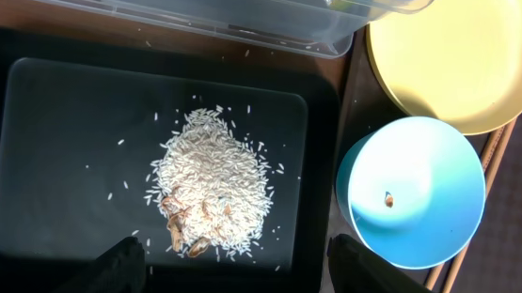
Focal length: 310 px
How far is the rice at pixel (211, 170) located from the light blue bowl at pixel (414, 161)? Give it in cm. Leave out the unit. 18.6
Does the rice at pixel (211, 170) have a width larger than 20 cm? No.
